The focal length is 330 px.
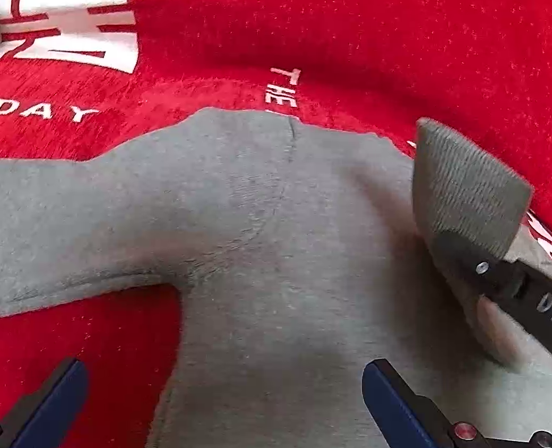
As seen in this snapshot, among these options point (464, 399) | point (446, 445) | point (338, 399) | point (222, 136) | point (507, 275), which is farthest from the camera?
point (222, 136)

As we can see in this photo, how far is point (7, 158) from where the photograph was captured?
186mm

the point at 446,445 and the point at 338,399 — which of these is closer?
the point at 446,445

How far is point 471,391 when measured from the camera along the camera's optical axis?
16.5 centimetres

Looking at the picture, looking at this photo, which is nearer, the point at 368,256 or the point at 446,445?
the point at 446,445

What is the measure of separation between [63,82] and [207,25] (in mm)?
162

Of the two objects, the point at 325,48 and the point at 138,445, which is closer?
the point at 138,445

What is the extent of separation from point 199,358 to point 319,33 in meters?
0.31

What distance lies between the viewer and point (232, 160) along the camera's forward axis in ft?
0.70

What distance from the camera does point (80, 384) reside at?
0.09 metres

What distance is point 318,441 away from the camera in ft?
0.41

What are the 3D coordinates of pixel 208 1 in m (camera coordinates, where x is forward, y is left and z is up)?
(0.277, 0.057, 0.231)

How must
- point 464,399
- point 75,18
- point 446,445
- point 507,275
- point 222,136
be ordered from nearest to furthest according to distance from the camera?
point 446,445 < point 507,275 < point 464,399 < point 222,136 < point 75,18

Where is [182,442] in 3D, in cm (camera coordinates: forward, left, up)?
(10.6, 3.5, -8.7)

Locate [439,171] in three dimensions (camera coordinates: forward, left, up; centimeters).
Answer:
(16.3, -9.0, 3.0)

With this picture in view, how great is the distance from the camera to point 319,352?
14.9 centimetres

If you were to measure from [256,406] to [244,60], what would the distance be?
1.113 ft

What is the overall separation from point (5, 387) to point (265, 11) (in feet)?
1.20

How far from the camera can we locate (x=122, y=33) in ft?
1.03

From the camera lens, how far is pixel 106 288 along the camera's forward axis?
137 millimetres

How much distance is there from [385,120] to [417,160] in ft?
0.72

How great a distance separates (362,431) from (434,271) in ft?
0.42

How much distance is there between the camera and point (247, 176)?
8.24 inches
